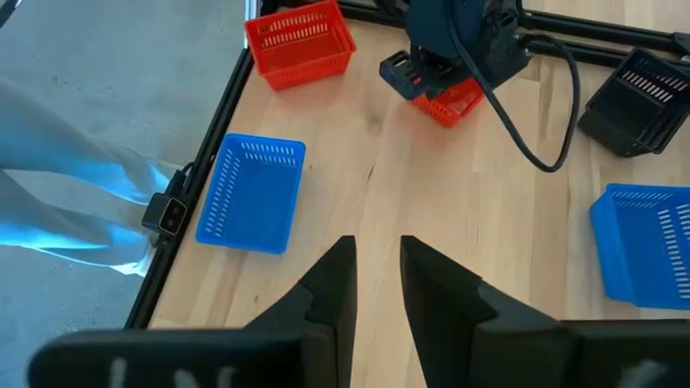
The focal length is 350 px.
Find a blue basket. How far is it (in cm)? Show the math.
Pixel: (640, 213)
Opposite edges: (640, 185), (640, 306)
Apparent size = 306 - 185 = 121 px
Physical size ≈ 15.9 cm
Distance from the camera = focal length * physical size / apparent size = 350 * 15.9 / 121 = 46.0 cm
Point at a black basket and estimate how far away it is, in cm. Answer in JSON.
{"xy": [638, 107], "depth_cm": 55.5}
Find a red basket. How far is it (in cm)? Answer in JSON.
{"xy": [303, 46], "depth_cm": 60.7}
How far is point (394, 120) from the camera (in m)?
0.559
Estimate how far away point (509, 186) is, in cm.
51.6
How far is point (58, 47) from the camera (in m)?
1.771
